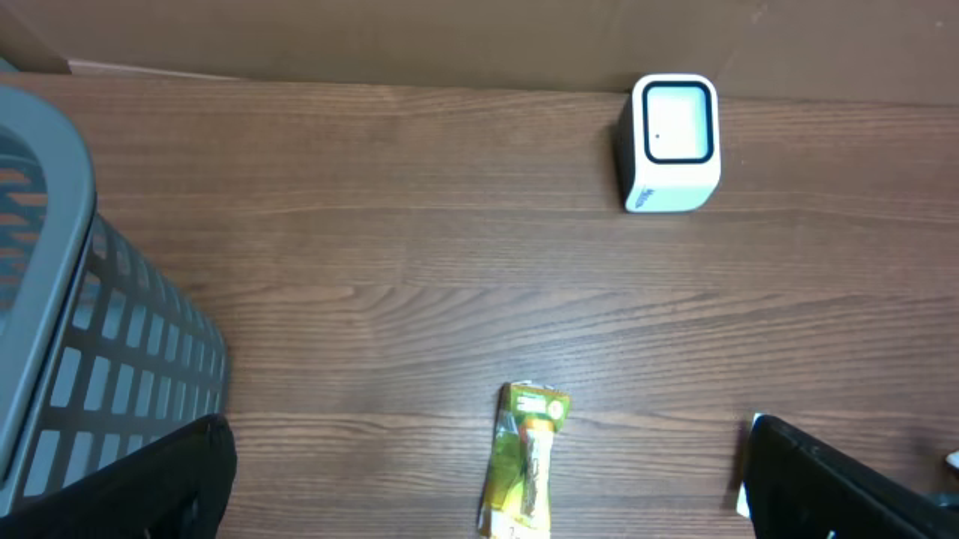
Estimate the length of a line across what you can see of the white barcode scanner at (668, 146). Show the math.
Physical size ~ 14.0 cm
Edges: (668, 74), (668, 211)
Size in the image = 211 - 74 = 137 px
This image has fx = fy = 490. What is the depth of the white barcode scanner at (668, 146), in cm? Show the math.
Depth = focal length * physical size / size in the image = 490 * 14.0 / 137 = 50.1 cm
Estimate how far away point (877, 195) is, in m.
0.56
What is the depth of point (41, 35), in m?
0.55
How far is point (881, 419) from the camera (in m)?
0.47
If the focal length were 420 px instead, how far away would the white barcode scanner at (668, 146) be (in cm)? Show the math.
Depth = focal length * physical size / size in the image = 420 * 14.0 / 137 = 42.9 cm
